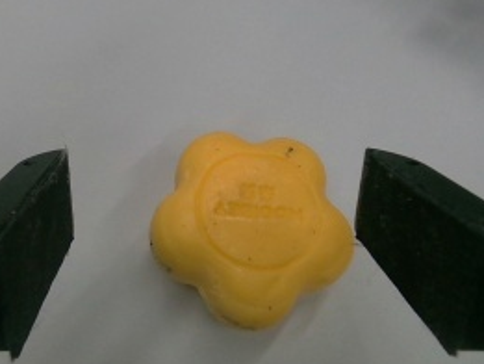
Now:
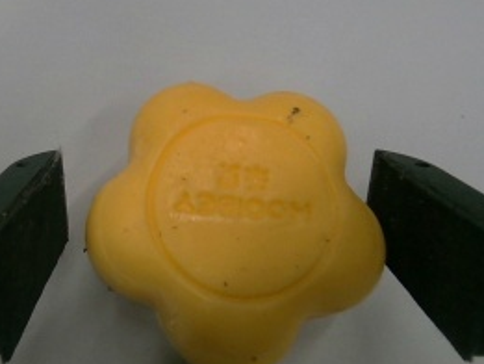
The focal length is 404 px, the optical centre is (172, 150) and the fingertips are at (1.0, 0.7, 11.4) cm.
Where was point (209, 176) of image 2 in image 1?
[235, 191]
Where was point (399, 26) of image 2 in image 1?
[366, 91]
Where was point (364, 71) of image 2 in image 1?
[340, 124]
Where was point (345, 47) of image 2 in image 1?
[326, 106]
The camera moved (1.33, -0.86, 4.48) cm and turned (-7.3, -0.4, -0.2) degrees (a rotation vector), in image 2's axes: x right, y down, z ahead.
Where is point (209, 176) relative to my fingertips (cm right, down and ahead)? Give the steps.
In image 1: (235, 191)
Lens distortion: small
Corrected for the turn = (235, 191) rotated by (7.3, 0.4, 0.2) degrees = (238, 140)
Shift in y = 140 - 176 = -36 px
Pixels from centre = 140 - 150 = -10 px
Depth = (focal length * move down - pixels from centre * move ahead) / shift = (404 * (-0.86) - (-10) * 4.48) / (-36) = (-347.44 - (-44.8)) / (-36) = -302.64 / (-36) = 8.4 cm
Right of the camera = (x - centre x) * depth / focal length = (209 - 172) * 8.4 / 404 = 0.8 cm
Down from the camera = (y - centre y) * depth / focal length = (176 - 150) * 8.4 / 404 = 0.5 cm
Offset = (right, down, depth) - fingertips = (0.8, 0.5, 8.4) - (1.0, 0.7, 11.4) = (-0.2, -0.2, -3.0) cm
Would the fingertips close on that exact spot? maybe
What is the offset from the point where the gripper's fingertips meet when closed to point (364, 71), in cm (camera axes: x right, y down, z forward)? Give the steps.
In image 1: (340, 124)
Lens distortion: small
Corrected for the turn = (340, 124) rotated by (7.3, 0.4, 0.2) degrees = (346, 72)
Shift in x = 346 - 364 = -18 px
Pixels from centre = 346 - 172 = 174 px
Depth = (focal length * move right - pixels from centre * move ahead) / shift = (404 * 1.33 - 174 * 4.48) / (-18) = (537.32 - 779.52) / (-18) = -242.2 / (-18) = 13.5 cm
Right of the camera = (x - centre x) * depth / focal length = (364 - 172) * 13.5 / 404 = 6.4 cm
Down from the camera = (y - centre y) * depth / focal length = (71 - 150) * 13.5 / 404 = -2.6 cm
Offset = (right, down, depth) - fingertips = (6.4, -2.6, 13.5) - (1.0, 0.7, 11.4) = (5.4, -3.3, 2.1) cm
Would the fingertips close on that exact spot? no
